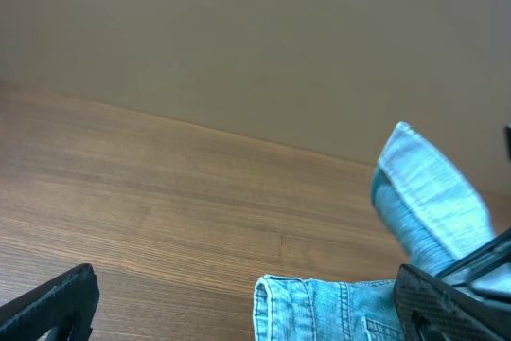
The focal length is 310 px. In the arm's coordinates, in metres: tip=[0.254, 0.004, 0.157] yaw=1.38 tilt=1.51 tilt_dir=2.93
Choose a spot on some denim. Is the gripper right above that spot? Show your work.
Denim: at (430, 206)
Where the gripper would land: below the picture
Gap right in the picture ≈ 0.107 m
Gap up in the picture ≈ 0.075 m
Picture right, in the arm's axes = (cos(yaw), sin(yaw)) = (cos(1.38), sin(1.38)) = (0.190, 0.982)
Picture up, in the arm's axes = (-sin(yaw), cos(yaw)) = (-0.982, 0.190)
Move = gap right × picture right + gap up × picture up = 0.107 × (0.190, 0.982) + 0.075 × (-0.982, 0.190) = (-0.053, 0.119) m
New position = tip + move = (0.254, 0.004) + (-0.053, 0.119) = (0.201, 0.123) m
Length of the move = √((-0.053)² + 0.119²) = 0.130 m
Lined up (within 0.02 m)? 0.130 ≥ 0.02, so no
